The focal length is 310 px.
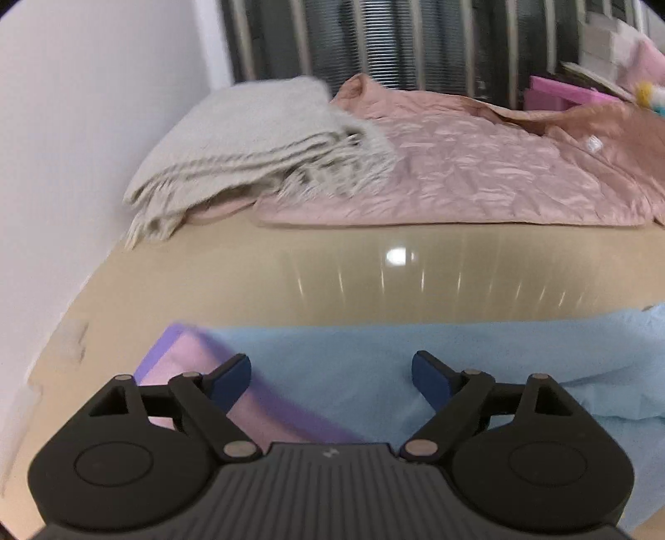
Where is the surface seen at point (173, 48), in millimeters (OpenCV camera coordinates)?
(-334, -496, 454)

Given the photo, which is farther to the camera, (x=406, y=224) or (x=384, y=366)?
(x=406, y=224)

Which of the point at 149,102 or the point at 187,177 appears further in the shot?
the point at 149,102

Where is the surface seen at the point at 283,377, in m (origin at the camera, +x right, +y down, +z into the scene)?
(-0.027, 0.053, 0.166)

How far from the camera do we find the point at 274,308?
0.21 m

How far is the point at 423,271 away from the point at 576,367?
0.13 meters

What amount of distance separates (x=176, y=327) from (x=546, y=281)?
0.28 metres

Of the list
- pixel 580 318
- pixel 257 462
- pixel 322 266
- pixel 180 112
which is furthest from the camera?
pixel 180 112

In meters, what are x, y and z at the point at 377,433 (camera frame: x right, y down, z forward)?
(0.022, 0.071, 0.134)

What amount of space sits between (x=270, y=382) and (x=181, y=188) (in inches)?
10.20

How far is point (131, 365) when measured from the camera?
0.612 feet

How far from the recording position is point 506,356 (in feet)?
0.50

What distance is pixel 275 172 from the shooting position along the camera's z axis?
323mm

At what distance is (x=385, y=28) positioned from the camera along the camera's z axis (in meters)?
0.55

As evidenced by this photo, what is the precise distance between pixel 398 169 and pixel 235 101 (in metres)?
0.26

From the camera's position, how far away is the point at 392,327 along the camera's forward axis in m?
0.18

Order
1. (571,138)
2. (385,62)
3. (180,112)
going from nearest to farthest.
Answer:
1. (571,138)
2. (180,112)
3. (385,62)

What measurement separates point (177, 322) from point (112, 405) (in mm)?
148

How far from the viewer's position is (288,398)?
0.16 meters

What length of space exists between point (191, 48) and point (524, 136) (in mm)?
760

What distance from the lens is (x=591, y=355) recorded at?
0.14 meters

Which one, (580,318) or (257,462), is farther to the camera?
(580,318)

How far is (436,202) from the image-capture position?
0.939 ft
